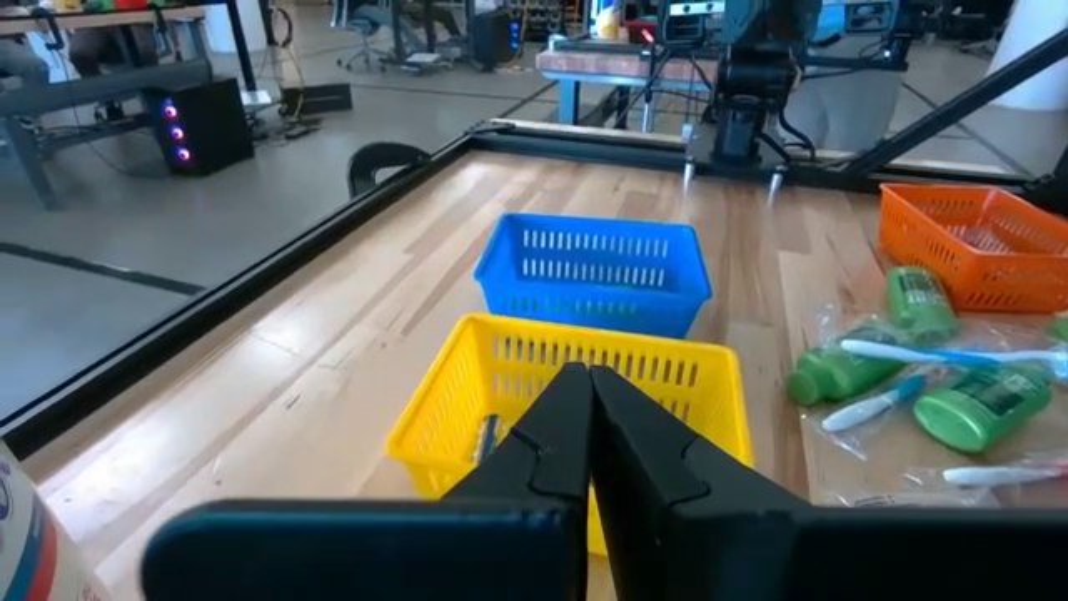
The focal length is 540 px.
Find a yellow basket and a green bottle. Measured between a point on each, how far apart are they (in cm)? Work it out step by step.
Yellow basket: at (503, 356), depth ≈ 32.4 cm
Green bottle: at (970, 411), depth ≈ 30.3 cm
Gap in the image plane ≈ 26.8 cm
Depth gap = 32.4 − 30.3 = 2.1 cm
Distance = √(gap in the image plane² + depth gap²) = √(26.8² + 2.1²) = 26.9 cm
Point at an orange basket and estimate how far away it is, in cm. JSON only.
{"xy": [1013, 274], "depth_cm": 42.1}
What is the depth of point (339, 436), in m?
0.318
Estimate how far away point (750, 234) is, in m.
0.569
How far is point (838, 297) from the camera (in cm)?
46.1
